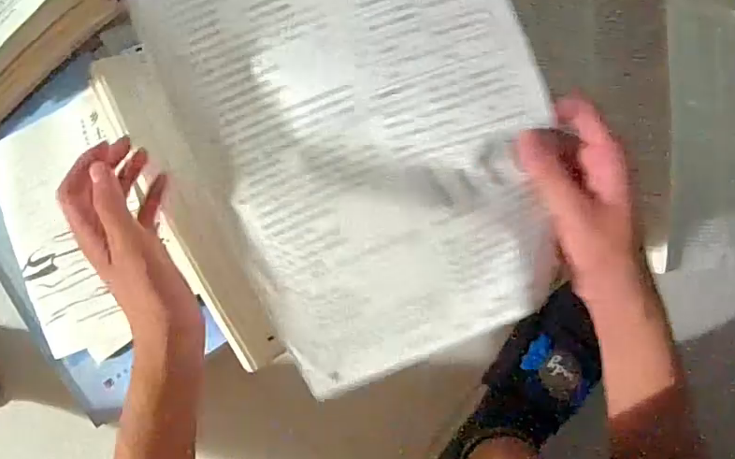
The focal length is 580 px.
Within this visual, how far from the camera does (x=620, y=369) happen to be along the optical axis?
36.9 centimetres

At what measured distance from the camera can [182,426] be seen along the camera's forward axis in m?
0.36

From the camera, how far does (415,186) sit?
0.34 meters

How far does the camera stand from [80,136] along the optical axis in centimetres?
46.0

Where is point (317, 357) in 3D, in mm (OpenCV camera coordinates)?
(-32, 81, 356)

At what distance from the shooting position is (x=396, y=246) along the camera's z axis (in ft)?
1.12

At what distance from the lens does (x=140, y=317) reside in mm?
344

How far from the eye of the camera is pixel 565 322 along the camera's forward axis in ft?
1.74

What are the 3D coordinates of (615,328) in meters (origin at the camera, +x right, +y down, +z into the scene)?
(0.168, 0.065, 0.360)

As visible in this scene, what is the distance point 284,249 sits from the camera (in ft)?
1.11

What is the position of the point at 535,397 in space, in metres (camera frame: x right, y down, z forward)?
(0.156, 0.155, 0.502)

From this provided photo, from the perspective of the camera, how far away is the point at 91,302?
1.561 ft
